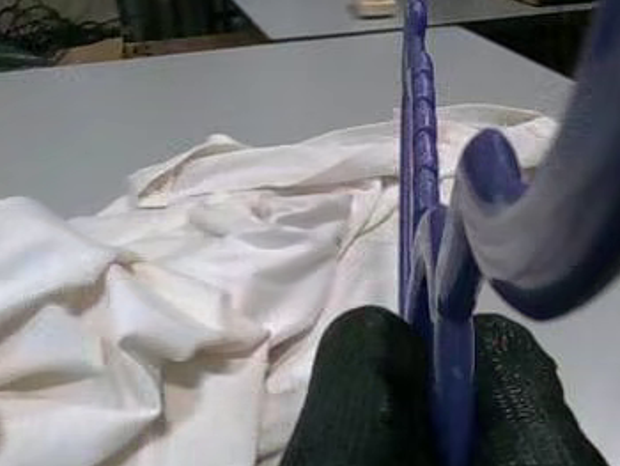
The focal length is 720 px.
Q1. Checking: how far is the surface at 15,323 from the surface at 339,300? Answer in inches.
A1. Looks like 5.3 inches.

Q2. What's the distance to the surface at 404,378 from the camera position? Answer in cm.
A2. About 7.1 centimeters.

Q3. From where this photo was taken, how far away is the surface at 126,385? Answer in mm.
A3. Maybe 204 millimeters.

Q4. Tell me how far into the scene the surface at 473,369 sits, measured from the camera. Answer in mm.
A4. Maybe 70 millimeters.

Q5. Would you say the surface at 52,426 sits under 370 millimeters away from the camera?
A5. yes

